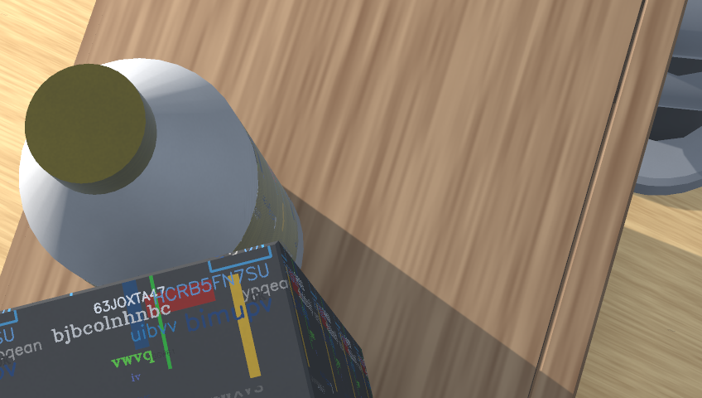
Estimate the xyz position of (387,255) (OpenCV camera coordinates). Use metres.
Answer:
(0.012, 0.019, 0.567)

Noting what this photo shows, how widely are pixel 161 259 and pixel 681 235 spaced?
65.3 centimetres

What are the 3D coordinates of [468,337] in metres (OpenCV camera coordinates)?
(0.039, 0.046, 0.559)

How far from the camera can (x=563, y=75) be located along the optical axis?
574 mm

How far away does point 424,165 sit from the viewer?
1.878 ft

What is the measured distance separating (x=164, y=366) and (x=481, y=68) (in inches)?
9.67

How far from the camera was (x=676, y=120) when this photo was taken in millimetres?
978

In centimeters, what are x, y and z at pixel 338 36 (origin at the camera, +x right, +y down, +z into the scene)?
(-0.4, -5.7, 58.5)

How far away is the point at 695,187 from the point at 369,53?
0.51 meters

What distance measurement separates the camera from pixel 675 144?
40.20 inches

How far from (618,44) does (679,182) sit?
0.46 meters

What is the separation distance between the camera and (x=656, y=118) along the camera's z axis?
97.5 centimetres

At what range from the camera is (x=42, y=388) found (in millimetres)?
363

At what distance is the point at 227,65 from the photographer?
1.925ft

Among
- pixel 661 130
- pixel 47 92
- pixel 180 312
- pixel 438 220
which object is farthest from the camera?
pixel 661 130

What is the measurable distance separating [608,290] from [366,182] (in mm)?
497

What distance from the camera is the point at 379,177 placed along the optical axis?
1.880 ft

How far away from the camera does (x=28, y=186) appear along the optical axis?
450mm

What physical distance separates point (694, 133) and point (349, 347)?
22.18 inches

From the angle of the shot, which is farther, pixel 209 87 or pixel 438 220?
pixel 438 220

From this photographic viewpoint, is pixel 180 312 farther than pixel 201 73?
No

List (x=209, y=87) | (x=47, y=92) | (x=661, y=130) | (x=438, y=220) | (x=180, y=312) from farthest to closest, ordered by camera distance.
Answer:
(x=661, y=130), (x=438, y=220), (x=209, y=87), (x=47, y=92), (x=180, y=312)

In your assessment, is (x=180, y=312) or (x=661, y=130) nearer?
(x=180, y=312)
